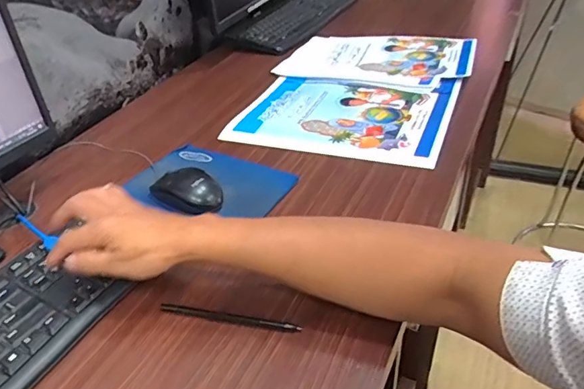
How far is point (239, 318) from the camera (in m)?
0.45
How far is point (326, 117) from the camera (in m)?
0.77
